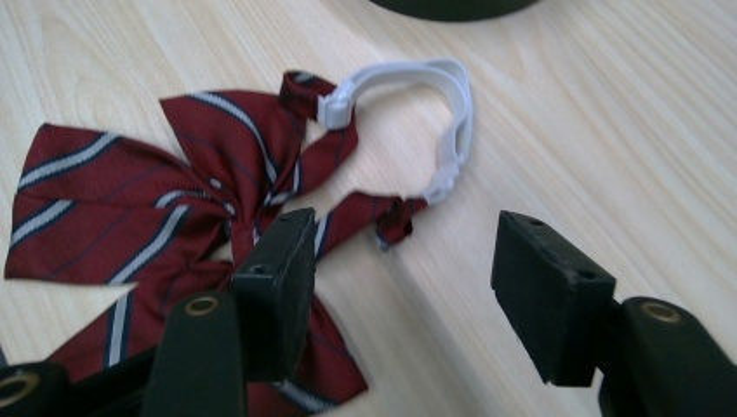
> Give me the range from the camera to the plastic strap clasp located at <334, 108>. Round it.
approx. 15 cm
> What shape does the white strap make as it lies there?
A curved arch
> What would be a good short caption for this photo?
Gripper above a striped bow tie
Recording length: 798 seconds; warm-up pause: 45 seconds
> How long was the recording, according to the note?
The recording was 798 seconds long.
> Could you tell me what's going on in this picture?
A black two-fingered gripper is held over a pale wood-grain surface where a dark red striped bow tie with a white strap is lying.
